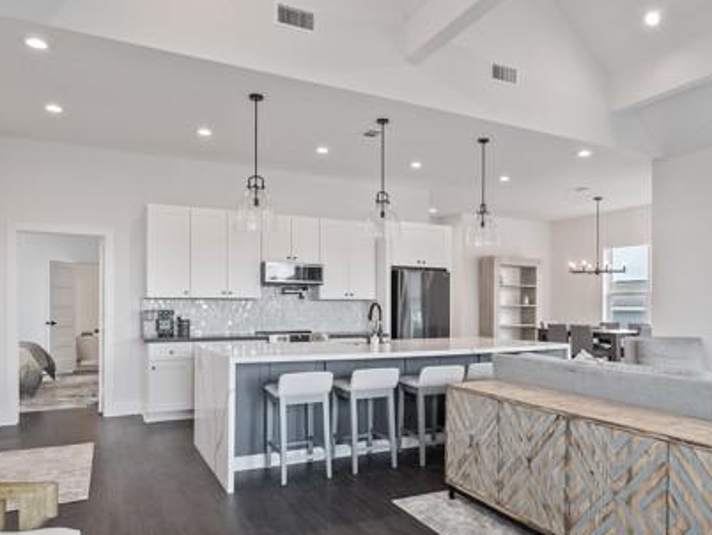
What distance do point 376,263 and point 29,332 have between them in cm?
604

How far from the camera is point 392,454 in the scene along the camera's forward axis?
4.21m

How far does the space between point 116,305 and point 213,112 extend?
258 cm

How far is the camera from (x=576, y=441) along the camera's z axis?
2465 mm

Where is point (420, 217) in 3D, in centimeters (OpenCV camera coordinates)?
(95, -71, 801)

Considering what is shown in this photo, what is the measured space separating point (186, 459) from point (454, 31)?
3.87m

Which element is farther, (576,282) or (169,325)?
(576,282)

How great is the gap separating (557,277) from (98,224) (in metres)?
8.04

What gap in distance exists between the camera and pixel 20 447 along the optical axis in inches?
196

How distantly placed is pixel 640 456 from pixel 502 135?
12.6ft

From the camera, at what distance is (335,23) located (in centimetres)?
438

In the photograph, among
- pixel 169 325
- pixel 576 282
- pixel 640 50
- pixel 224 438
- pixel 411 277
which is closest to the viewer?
pixel 224 438

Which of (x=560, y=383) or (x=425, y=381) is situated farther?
(x=425, y=381)

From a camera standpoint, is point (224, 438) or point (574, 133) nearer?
point (224, 438)

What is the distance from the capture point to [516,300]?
10.0 meters

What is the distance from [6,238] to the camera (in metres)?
6.02

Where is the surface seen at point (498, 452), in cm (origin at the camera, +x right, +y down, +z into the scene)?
(80, 104, 300)

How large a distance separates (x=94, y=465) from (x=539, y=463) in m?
3.45

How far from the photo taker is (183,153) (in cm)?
646

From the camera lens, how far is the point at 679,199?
5829mm

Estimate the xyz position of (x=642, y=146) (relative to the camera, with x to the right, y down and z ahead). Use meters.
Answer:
(3.07, -1.30, 5.82)

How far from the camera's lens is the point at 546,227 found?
10.9 metres

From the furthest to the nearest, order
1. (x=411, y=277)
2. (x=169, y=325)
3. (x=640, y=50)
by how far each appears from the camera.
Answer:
(x=411, y=277) → (x=169, y=325) → (x=640, y=50)
